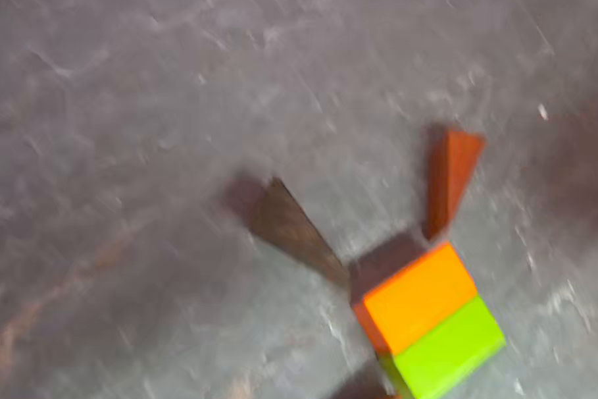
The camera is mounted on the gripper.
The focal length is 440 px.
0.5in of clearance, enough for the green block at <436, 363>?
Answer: No.
